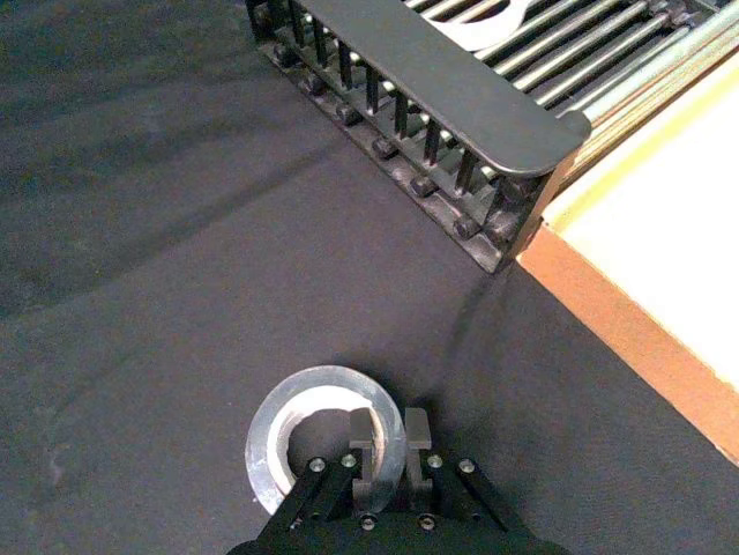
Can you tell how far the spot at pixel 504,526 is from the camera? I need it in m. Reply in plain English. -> The range from the camera to the spot at pixel 504,526 is 0.130 m.
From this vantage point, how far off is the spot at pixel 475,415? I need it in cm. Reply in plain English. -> The depth of the spot at pixel 475,415 is 19.4 cm.
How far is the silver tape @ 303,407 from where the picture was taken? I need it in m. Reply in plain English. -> In camera coordinates, the silver tape @ 303,407 has a depth of 0.186 m.
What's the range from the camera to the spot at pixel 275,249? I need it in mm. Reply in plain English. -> Seen from the camera, the spot at pixel 275,249 lies at a depth of 231 mm.
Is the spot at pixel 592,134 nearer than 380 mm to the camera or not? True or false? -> true
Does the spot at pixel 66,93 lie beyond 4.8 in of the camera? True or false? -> true
